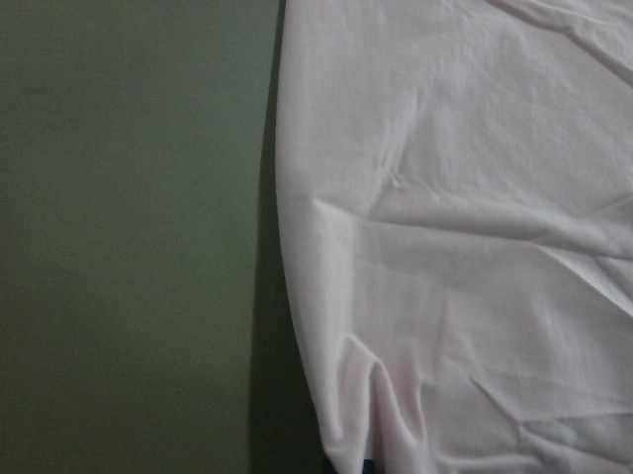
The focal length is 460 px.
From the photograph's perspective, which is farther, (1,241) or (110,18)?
(110,18)

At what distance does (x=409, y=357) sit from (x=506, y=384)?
4.3 cm

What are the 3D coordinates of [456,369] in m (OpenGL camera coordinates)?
(0.055, -0.051, -0.180)

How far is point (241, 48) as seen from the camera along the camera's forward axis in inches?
7.24

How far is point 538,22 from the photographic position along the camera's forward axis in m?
0.23

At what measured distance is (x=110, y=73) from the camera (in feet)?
0.56

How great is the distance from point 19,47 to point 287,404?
0.521ft

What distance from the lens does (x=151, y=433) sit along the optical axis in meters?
0.15

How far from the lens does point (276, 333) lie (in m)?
0.17

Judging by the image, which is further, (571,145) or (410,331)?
(571,145)

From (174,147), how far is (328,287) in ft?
0.25

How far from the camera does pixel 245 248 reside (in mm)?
170

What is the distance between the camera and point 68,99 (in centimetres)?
16.4

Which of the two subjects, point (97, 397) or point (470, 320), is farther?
point (470, 320)

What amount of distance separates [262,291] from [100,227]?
60 millimetres

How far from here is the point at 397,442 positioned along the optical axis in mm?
160

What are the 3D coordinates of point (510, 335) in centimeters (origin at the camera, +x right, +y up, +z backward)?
(8.0, -3.9, -18.9)

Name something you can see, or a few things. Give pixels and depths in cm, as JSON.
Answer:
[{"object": "cloth puckered there", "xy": [366, 434], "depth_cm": 15.5}]
